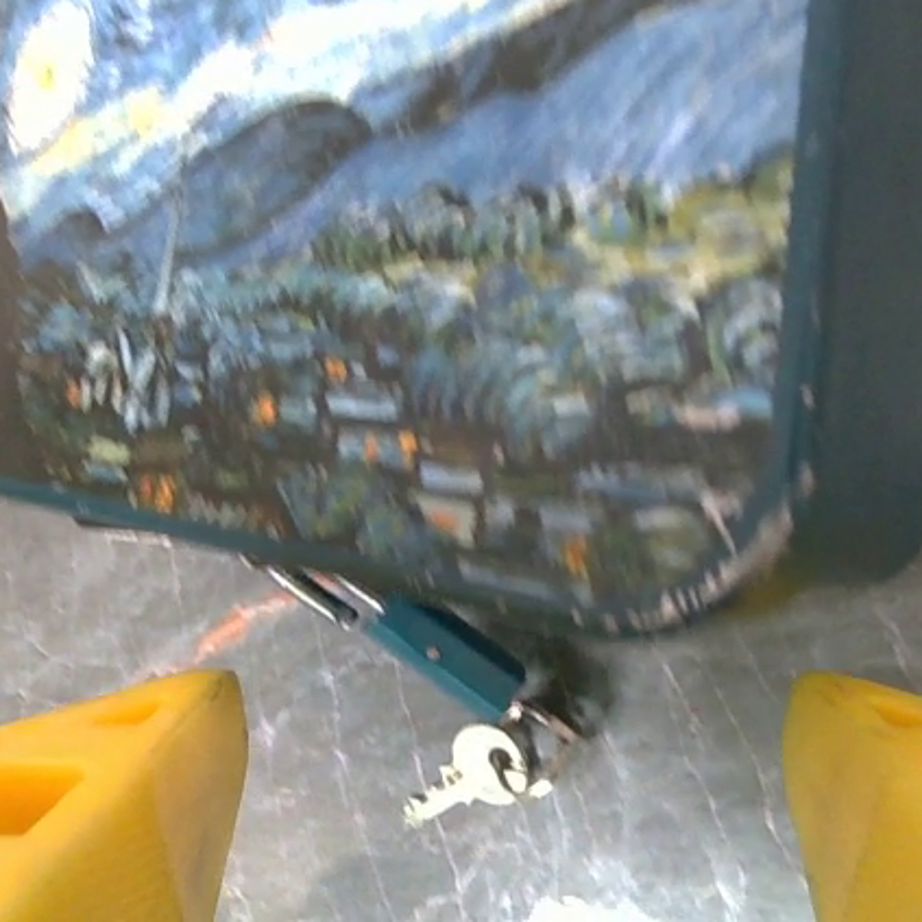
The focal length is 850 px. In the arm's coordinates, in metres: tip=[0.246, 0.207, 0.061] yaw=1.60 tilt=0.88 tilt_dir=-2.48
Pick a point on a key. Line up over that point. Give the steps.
Key: pixel (487, 770)
Spot straight below the gripper: (696, 673)
Offset right in the picture ≈ -0.037 m
Offset up in the picture ≈ -0.018 m
Picture right, in the arm's axes = (cos(yaw), sin(yaw)) = (cos(1.60), sin(1.60)) = (-0.029, 1.000)
Picture up, in the arm's axes = (-sin(yaw), cos(yaw)) = (-1.000, -0.029)
Move = offset right · picture right + offset up · picture up = -0.037 · (-0.029, 1.000) + (-0.018) · (-1.000, -0.029) = (0.019, -0.036) m
New position = tip + move = (0.246, 0.207) + (0.019, -0.036) = (0.265, 0.171) m
Length of the move = √(0.019² + (-0.036)²) = 0.041 m
Lined up already (within 0.02 m)? 0.041 ≥ 0.02, so no
